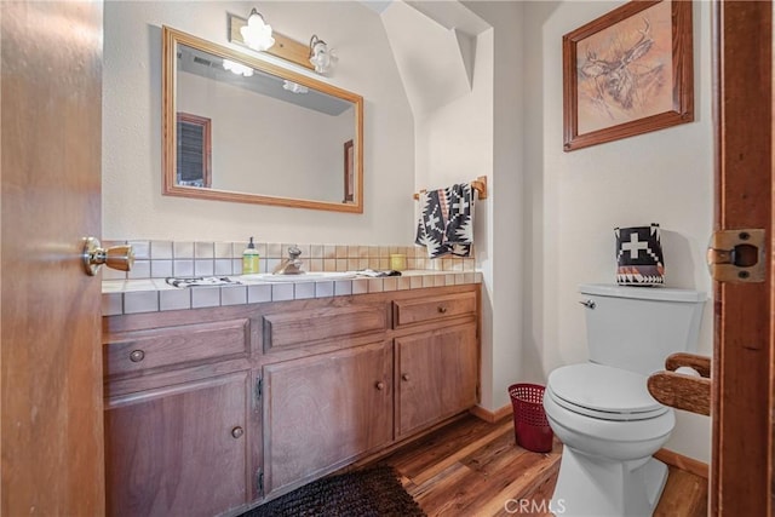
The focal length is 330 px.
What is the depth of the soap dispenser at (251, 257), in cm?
152.0
